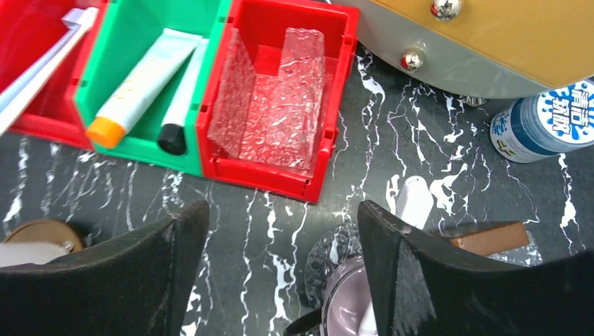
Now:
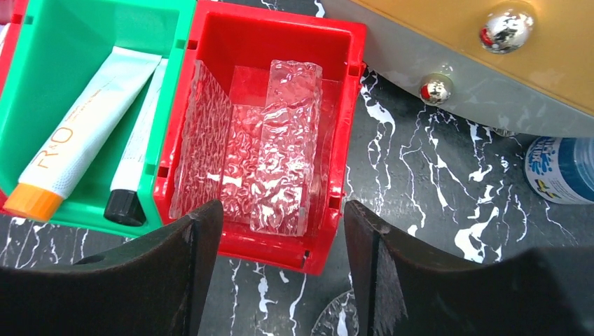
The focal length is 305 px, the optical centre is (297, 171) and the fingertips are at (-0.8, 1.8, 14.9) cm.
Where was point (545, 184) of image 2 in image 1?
[503, 143]
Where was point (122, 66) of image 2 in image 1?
[172, 42]
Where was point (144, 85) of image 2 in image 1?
[188, 56]
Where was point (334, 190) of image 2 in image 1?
[329, 125]
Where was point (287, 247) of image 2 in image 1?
[291, 175]
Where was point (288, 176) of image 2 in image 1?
[295, 107]
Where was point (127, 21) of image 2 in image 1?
[180, 6]
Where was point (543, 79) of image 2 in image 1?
[479, 42]
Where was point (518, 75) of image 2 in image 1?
[462, 41]
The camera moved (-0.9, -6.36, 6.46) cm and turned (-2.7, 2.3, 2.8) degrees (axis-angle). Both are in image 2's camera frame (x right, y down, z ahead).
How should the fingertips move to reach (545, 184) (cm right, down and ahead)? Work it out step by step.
Same point in image 1: (503, 143)
Lens distortion: small
Without the rotation = (503, 143) rotated by (2.7, -2.3, -2.8) degrees = (485, 120)
Shift in y = 120 − 184 = -64 px
Pixels from centre = 120 − 171 = -51 px
Depth = (focal length × move down − pixels from centre × move ahead) ÷ shift = (305 × (-6.36) − (-51) × 6.46) ÷ (-64) = (-1939.8 − (-329.46)) ÷ (-64) = -1610.34 ÷ (-64) = 25.2 cm
Right of the camera ≈ 20.8 cm
Down from the camera ≈ 1.1 cm
Offset = (right, down, depth) − fingertips = (20.8, 1.1, 25.2) − (-0.8, 1.8, 14.9) = (21.6, -0.7, 10.3) cm
Between the fingers? no
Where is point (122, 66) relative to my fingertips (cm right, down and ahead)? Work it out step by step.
Same point in image 1: (172, 42)
Lens distortion: small
Without the rotation = (172, 42) rotated by (2.7, -2.3, -2.8) degrees = (148, 29)
Shift in y = 29 − 66 = -37 px
Pixels from centre = 29 − 171 = -142 px
Depth = (focal length × move down − pixels from centre × move ahead) ÷ shift = (305 × (-6.36) − (-142) × 6.46) ÷ (-37) = (-1939.8 − (-917.32)) ÷ (-37) = -1022.48 ÷ (-37) = 27.6 cm
Right of the camera ≈ -16.0 cm
Down from the camera ≈ -9.6 cm
Offset = (right, down, depth) − fingertips = (-16.0, -9.6, 27.6) − (-0.8, 1.8, 14.9) = (-15.2, -11.4, 12.7) cm
Between the fingers? no
